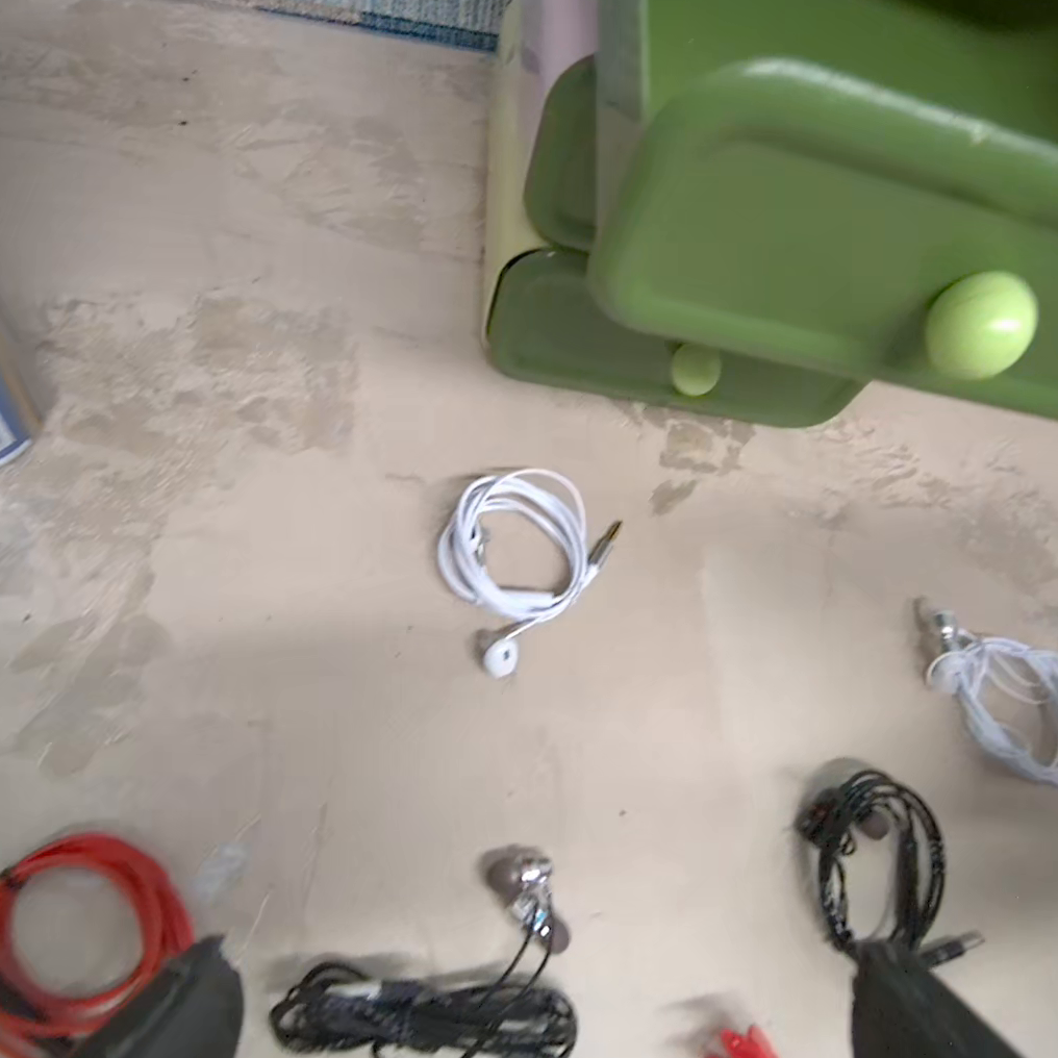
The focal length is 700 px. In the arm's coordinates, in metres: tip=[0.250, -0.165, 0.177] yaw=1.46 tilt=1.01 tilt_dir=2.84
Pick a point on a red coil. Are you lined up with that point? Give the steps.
Red coil: pixel (73, 949)
Going straight down, the gripper lands at: (419, 996)
Error right in the picture ≈ -0.104 m
Error up in the picture ≈ 0.012 m
Picture right, in the arm's axes = (cos(yaw), sin(yaw)) = (cos(1.46), sin(1.46)) = (0.111, 0.994)
Picture up, in the arm's axes = (-sin(yaw), cos(yaw)) = (-0.994, 0.111)
Move = error right · picture right + error up · picture up = -0.104 · (0.111, 0.994) + 0.012 · (-0.994, 0.111) = (-0.023, -0.102) m
Goal = tip + move = (0.250, -0.165) + (-0.023, -0.102) = (0.227, -0.267) m
Distance to move = √((-0.023)² + (-0.102)²) = 0.105 m
Lined up (within 0.02 m)? 0.105 ≥ 0.02, so no
